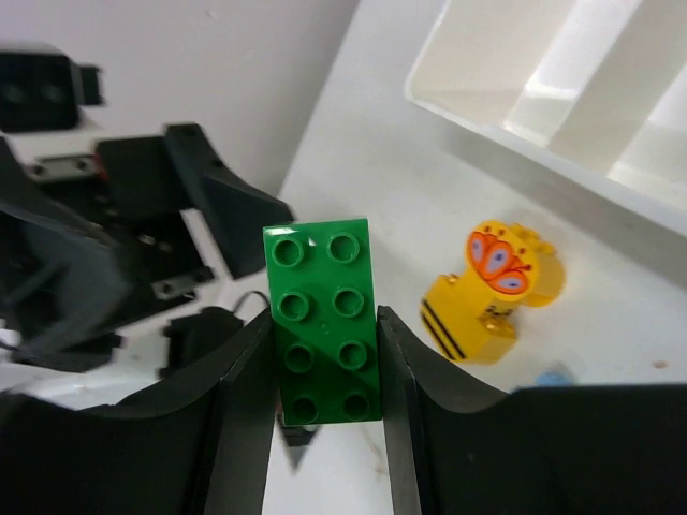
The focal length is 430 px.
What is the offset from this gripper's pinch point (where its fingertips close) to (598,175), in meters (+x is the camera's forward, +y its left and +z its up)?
(0.017, -0.106, 0.053)

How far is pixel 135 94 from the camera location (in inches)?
22.66

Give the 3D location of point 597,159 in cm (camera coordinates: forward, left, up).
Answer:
(23.8, -14.3, 5.7)

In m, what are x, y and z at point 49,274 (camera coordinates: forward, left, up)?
(0.173, 0.122, -0.006)

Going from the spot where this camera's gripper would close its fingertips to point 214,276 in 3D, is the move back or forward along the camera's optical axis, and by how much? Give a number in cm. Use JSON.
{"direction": "forward", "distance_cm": 10.0}

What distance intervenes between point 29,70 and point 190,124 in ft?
0.264

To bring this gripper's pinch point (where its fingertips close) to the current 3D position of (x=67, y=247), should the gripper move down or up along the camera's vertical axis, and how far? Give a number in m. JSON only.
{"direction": "up", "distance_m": 0.024}

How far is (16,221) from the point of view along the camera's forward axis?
0.590ft

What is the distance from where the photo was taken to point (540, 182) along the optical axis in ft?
0.957

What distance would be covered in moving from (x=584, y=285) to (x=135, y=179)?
0.878ft

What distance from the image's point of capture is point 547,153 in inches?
7.35

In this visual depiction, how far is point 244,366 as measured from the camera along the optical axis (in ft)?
0.297

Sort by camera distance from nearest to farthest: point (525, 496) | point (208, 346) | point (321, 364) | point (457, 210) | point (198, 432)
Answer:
point (525, 496) → point (198, 432) → point (321, 364) → point (457, 210) → point (208, 346)

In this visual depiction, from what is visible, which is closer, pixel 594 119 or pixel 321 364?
pixel 321 364

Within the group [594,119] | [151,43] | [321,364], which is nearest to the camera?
[321,364]

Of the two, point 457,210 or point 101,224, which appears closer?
point 101,224

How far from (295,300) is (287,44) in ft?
1.965

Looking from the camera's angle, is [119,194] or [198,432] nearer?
[198,432]

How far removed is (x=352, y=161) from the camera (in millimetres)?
503

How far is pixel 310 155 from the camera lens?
597mm

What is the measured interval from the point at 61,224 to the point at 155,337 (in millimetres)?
309

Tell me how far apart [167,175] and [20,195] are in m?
0.081

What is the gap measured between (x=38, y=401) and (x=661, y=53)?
0.284 meters

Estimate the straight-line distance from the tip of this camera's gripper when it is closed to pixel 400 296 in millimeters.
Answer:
246

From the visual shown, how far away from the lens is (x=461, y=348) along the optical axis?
28.4cm

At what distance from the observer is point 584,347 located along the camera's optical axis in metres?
0.248

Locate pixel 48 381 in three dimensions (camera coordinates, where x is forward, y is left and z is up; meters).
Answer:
(0.431, 0.305, -0.124)
